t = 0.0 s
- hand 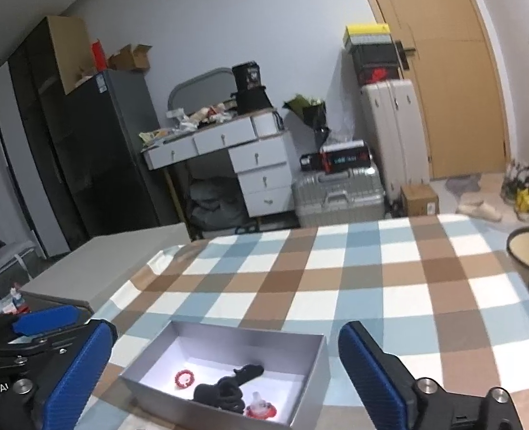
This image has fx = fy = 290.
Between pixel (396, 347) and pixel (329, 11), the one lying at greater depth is pixel (329, 11).
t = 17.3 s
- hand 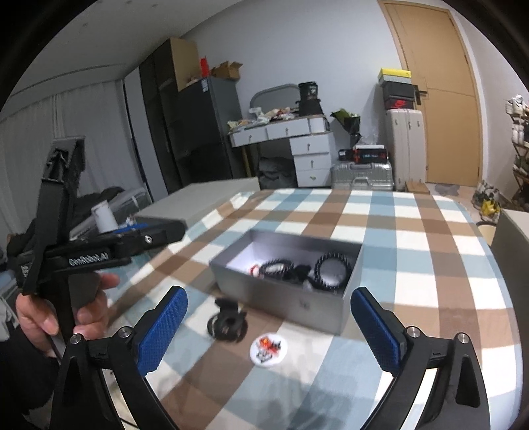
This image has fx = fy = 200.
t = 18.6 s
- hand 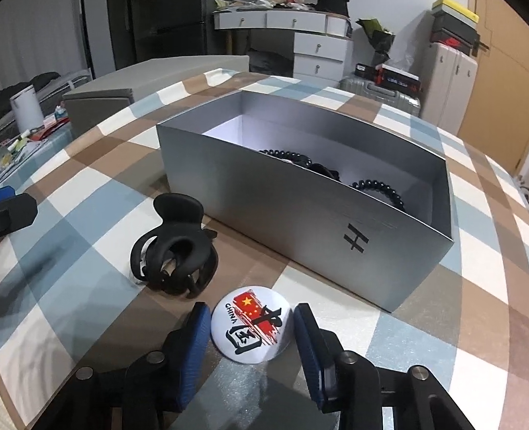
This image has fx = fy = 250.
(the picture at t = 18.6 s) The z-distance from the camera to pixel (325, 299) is 13 centimetres.
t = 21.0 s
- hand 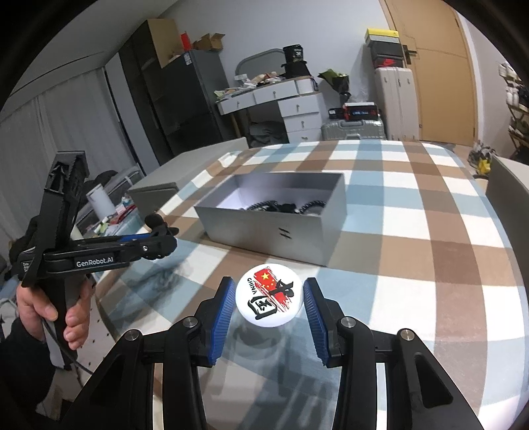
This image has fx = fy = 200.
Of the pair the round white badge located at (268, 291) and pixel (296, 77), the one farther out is pixel (296, 77).
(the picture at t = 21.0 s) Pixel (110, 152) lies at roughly 232 centimetres from the camera.
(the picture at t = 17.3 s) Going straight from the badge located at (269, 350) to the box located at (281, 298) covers 6 centimetres.
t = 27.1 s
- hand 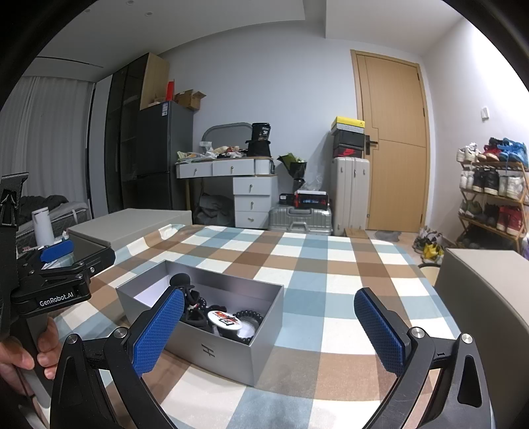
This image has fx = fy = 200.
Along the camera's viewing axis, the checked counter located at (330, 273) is 36 centimetres out.
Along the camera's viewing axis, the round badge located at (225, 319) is 21 centimetres out.
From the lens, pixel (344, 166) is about 148 centimetres away.
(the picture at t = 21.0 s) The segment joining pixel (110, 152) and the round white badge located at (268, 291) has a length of 359 centimetres.
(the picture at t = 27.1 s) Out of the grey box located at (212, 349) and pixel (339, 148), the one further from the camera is pixel (339, 148).
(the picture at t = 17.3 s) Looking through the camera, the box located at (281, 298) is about 21 centimetres away.
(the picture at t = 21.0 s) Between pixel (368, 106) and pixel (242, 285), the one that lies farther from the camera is pixel (368, 106).
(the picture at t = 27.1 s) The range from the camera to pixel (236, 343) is 13 centimetres.
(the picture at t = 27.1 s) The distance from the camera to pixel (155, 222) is 54 centimetres.
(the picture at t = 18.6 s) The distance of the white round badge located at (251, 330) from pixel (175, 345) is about 4 centimetres.
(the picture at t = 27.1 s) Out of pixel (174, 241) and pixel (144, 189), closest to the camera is pixel (174, 241).
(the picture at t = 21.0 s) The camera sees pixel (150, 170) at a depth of 270 centimetres.
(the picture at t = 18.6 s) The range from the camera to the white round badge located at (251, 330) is 11 centimetres.
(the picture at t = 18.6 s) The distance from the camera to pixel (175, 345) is 8 centimetres.
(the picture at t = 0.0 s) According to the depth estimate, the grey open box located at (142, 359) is 26 centimetres from the camera.
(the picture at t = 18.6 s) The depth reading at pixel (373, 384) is 6 centimetres.
